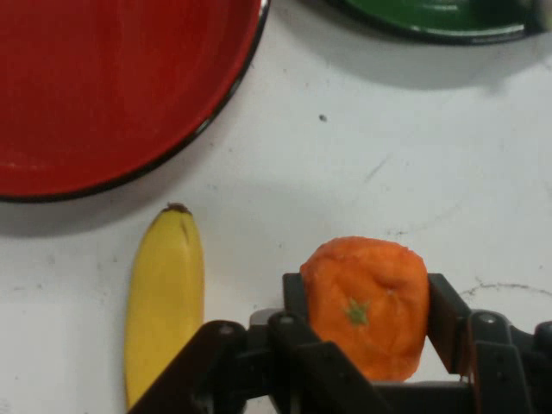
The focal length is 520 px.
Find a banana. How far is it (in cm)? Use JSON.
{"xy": [166, 299], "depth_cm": 25.4}
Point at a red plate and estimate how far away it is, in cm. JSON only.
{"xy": [112, 84], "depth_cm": 29.7}
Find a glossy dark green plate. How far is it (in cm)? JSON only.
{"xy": [462, 21], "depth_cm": 27.6}
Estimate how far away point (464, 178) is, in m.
0.284
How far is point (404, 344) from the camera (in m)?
0.159
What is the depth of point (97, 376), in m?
0.283
